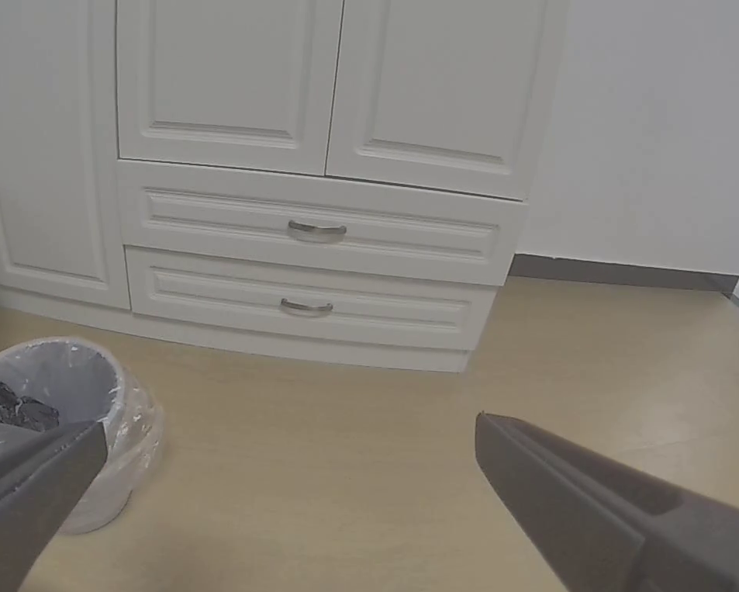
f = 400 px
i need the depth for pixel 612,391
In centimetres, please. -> About 103.7 centimetres.
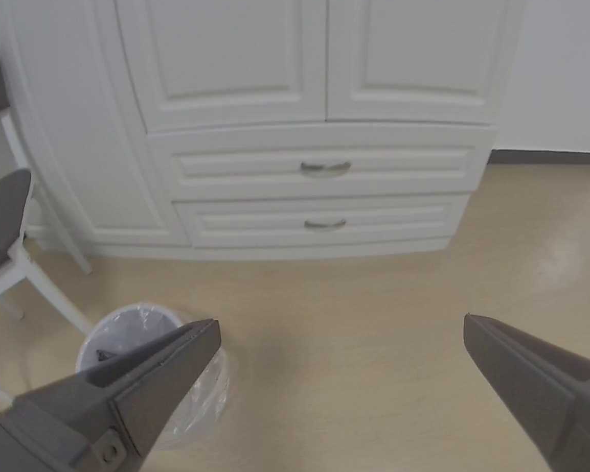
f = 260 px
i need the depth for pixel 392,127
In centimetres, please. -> About 48.4 centimetres.
